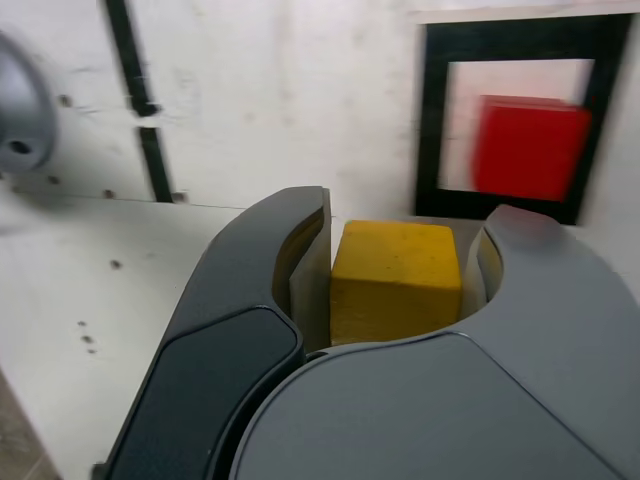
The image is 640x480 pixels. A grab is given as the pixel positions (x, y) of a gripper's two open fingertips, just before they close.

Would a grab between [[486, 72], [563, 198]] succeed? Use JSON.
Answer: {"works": true}

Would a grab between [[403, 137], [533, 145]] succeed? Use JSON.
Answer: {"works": false, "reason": "finger_hits_object"}

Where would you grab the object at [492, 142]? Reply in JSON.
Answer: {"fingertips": [[452, 138], [584, 146]]}

